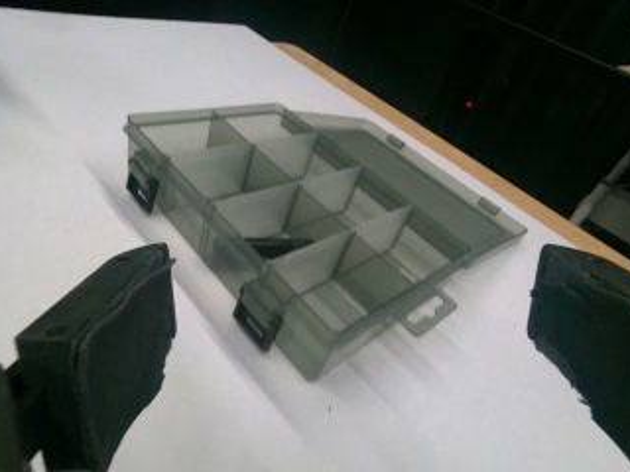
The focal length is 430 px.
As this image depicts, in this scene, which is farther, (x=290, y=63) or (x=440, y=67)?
(x=440, y=67)

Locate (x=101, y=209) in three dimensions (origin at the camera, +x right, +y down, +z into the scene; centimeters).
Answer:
(-12.9, -1.6, 25.8)

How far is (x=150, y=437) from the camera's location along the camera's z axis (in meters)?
0.169

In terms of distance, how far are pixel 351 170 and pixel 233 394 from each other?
0.557 feet

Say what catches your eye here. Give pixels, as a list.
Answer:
- box (292,236)

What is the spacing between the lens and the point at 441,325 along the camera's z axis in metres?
0.268

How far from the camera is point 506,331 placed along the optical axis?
0.283m

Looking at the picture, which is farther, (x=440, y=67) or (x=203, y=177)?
(x=440, y=67)

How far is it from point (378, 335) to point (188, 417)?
111 mm

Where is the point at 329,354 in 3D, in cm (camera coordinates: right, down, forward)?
(0.7, 5.3, 19.1)

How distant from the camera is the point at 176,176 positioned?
0.239 m

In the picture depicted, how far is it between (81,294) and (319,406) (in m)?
0.154

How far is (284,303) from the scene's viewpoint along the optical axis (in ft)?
0.639

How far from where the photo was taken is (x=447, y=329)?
26.8 cm

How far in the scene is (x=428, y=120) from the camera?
1617 mm

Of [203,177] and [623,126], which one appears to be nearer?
[203,177]

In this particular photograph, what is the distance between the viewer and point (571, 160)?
5.631 feet
